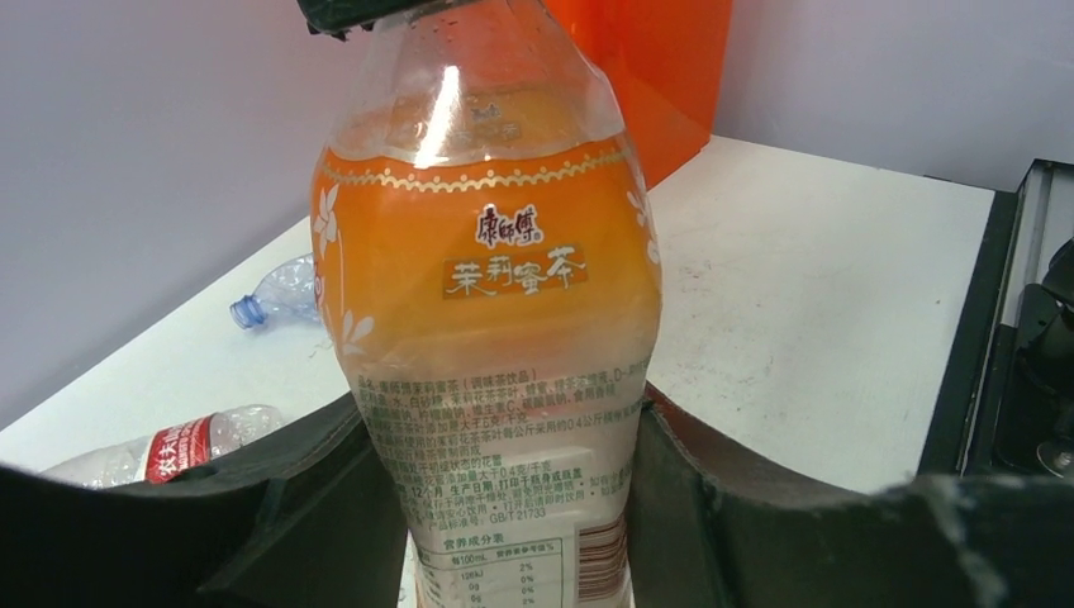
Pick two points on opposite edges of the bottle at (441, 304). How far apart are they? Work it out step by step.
True span ≈ 6.1 cm
Opposite edges: (318, 304), (660, 304)
Span in pixels = 660 - 318 = 342 px
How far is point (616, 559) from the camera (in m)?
0.118
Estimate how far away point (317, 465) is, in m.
0.079
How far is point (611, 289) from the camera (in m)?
0.091
